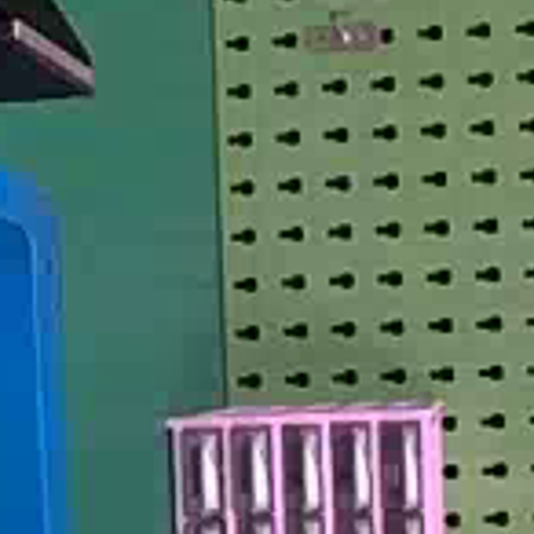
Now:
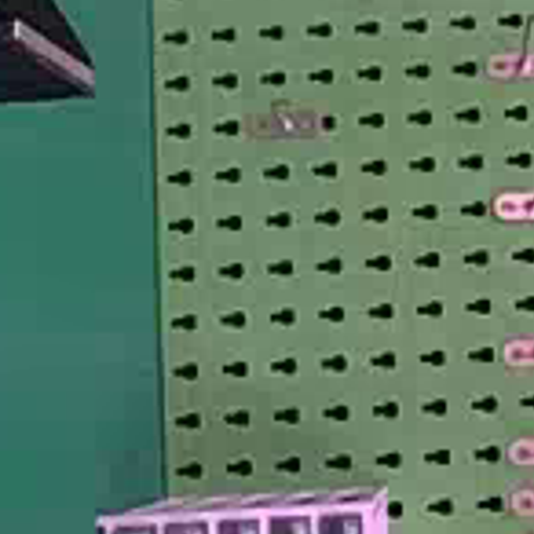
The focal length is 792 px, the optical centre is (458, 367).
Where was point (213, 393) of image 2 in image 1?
[272, 306]
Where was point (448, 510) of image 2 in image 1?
[500, 424]
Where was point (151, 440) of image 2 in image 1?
[213, 350]
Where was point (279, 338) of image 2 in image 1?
[337, 253]
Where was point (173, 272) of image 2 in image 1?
[233, 186]
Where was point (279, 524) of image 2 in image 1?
[340, 429]
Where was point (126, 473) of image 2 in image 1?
[191, 380]
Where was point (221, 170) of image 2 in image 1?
[279, 83]
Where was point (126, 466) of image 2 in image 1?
[191, 373]
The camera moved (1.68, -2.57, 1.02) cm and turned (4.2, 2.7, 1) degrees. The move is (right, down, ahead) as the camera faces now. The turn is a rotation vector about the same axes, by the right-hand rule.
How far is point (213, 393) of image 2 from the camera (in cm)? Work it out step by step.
In image 1: (272, 306)
Lens distortion: small
With the camera's turn undone = (272, 306) rotated by (-4.2, -2.7, -1) degrees = (232, 367)
Shift in y = 367 - 393 = -26 px
Pixels from centre = 367 - 367 = 0 px
Depth = (focal length * move down - pixels from centre * move ahead) / shift = (792 * (-2.57) - 0 * 1.02) / (-26) = (-2035.44 - 0) / (-26) = -2035.44 / (-26) = 78.3 cm
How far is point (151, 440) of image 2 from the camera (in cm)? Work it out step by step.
In image 1: (213, 350)
Lens distortion: small
With the camera's turn undone = (213, 350) rotated by (-4.2, -2.7, -1) degrees = (171, 413)
Shift in y = 413 - 440 = -27 px
Pixels from centre = 413 - 367 = 46 px
Depth = (focal length * move down - pixels from centre * move ahead) / shift = (792 * (-2.57) - 46 * 1.02) / (-27) = (-2035.44 - 46.92) / (-27) = -2082.36 / (-27) = 77.1 cm
